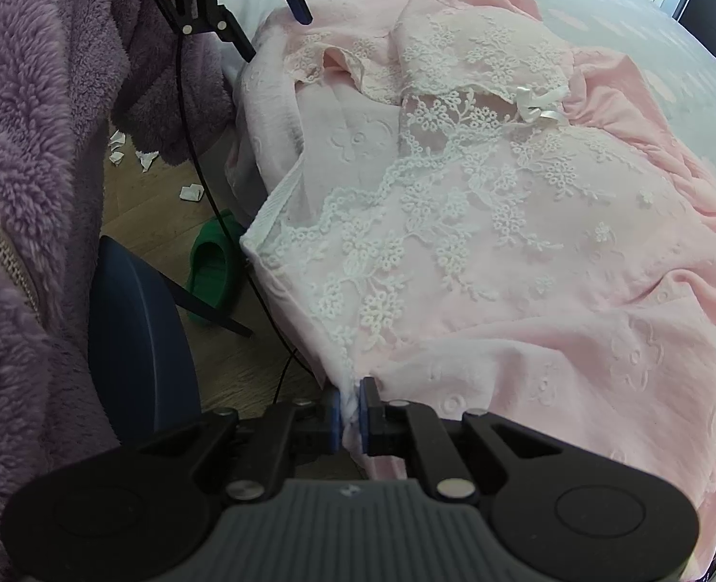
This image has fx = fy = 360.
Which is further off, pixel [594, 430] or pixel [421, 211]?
Pixel [421, 211]
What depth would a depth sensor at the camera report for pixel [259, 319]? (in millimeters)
714 mm
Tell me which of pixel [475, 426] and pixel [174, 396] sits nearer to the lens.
Pixel [475, 426]
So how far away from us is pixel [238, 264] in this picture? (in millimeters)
735 mm
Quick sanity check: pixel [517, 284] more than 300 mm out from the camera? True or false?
False
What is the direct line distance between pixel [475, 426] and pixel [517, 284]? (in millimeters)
133 mm
